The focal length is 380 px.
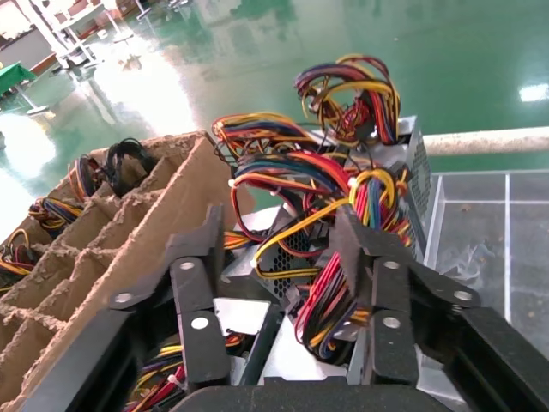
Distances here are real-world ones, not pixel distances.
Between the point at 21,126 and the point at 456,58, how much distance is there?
4815 mm

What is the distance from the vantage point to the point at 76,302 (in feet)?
1.37

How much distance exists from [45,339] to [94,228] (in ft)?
0.59

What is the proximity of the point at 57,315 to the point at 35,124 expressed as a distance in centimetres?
489.8

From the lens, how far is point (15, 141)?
13.744 ft

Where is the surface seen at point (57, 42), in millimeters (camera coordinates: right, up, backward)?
(-3449, 2602, -5773)

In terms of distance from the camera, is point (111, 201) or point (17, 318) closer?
point (17, 318)

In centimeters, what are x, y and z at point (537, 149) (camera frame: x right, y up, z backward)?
(29.5, 6.3, -43.2)

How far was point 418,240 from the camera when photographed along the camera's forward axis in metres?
0.39

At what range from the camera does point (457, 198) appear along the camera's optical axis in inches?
19.18

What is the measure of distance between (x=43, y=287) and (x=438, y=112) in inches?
76.98

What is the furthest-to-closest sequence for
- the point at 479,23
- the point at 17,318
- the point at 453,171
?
the point at 479,23
the point at 453,171
the point at 17,318

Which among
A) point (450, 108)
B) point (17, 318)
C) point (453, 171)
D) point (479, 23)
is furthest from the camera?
point (479, 23)

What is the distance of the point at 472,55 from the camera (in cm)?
221.2

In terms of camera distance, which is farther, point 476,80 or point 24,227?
point 476,80

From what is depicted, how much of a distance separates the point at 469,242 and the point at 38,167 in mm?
3865

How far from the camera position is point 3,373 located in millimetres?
352

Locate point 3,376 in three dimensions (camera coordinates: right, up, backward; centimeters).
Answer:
(-26.9, -16.9, -35.2)

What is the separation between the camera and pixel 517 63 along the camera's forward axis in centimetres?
201.1

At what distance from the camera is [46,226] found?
536mm

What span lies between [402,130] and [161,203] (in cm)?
27.3

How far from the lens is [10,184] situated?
131.69 inches

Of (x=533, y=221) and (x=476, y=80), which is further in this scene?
(x=476, y=80)
